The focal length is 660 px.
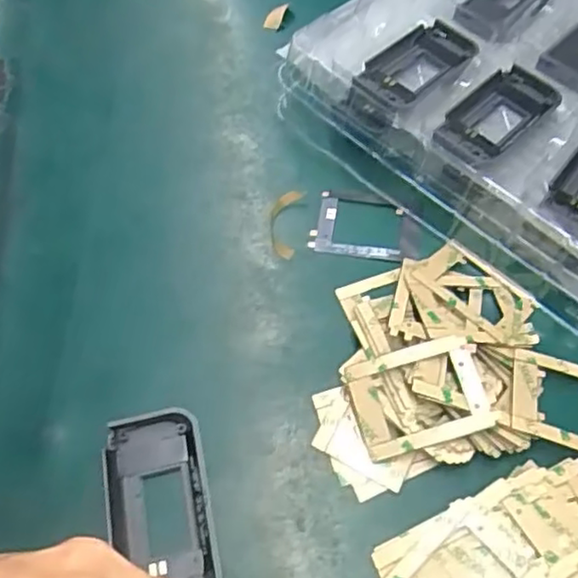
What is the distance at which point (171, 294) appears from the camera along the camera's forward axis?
0.318 meters

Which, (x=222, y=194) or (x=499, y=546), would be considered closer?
(x=499, y=546)

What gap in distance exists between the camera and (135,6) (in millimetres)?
436

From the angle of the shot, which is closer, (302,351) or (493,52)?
(302,351)

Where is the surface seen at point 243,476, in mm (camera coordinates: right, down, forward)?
(-18, 75, 274)

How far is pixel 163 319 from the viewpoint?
311 millimetres

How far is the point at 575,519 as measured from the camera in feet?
0.846

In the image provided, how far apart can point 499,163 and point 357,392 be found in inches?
5.28

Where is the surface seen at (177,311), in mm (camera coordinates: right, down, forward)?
(-52, 10, 313)

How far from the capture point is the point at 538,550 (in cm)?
25.1

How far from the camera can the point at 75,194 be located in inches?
13.94

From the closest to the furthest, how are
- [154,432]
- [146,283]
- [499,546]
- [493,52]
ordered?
[499,546], [154,432], [146,283], [493,52]

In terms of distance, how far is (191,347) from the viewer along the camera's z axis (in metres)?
0.303

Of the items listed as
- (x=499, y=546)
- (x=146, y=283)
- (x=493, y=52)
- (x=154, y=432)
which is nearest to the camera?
(x=499, y=546)

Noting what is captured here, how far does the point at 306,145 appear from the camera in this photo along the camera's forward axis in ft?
1.173

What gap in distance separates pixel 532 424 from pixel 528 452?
0.037ft

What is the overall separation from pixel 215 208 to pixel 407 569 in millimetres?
191

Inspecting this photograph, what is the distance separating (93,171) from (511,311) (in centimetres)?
23.1

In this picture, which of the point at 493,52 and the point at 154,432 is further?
the point at 493,52

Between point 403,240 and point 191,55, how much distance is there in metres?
0.184

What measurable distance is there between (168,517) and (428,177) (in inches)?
7.65

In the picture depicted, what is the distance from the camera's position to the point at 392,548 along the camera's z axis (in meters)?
0.258

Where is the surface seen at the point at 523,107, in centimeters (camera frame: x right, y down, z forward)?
(12.4, -9.6, 34.0)
